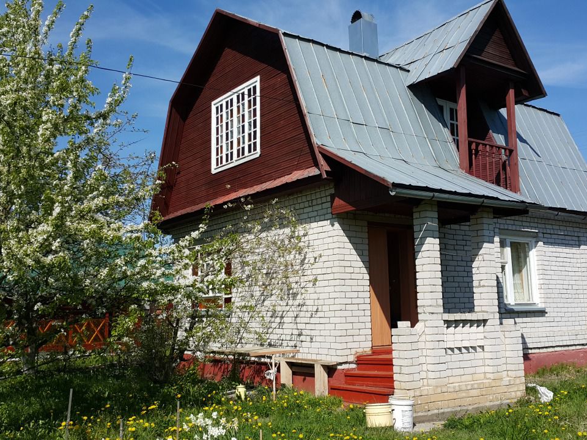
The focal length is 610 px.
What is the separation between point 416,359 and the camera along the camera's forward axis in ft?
25.6

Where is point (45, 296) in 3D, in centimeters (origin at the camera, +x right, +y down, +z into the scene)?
(-285, 88, 715)

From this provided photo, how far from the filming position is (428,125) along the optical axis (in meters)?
11.3

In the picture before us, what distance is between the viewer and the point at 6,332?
22.3ft

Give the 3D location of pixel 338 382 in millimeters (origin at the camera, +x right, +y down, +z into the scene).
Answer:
(677, 2436, 9104)

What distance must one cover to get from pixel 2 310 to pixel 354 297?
16.0 ft

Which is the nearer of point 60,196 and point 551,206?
point 60,196

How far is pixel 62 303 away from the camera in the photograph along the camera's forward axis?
708 cm

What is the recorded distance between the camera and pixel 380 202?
844cm

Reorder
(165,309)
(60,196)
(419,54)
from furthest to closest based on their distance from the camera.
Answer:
(419,54) → (165,309) → (60,196)

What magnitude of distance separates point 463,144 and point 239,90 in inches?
178

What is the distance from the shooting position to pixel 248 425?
733 centimetres

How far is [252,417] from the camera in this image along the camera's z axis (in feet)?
25.9

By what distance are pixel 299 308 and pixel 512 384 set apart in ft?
11.5

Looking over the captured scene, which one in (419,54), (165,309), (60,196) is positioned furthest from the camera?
(419,54)

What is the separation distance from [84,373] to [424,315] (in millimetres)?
6523

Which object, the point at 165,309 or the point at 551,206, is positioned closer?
the point at 165,309

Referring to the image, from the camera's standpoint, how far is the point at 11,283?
701 centimetres

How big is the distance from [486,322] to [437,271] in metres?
1.19

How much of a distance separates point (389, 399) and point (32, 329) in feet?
14.2

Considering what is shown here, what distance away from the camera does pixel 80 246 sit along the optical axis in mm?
7644

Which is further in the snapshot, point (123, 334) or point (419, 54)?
point (419, 54)

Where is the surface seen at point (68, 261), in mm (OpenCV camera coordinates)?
(-2436, 447, 6701)
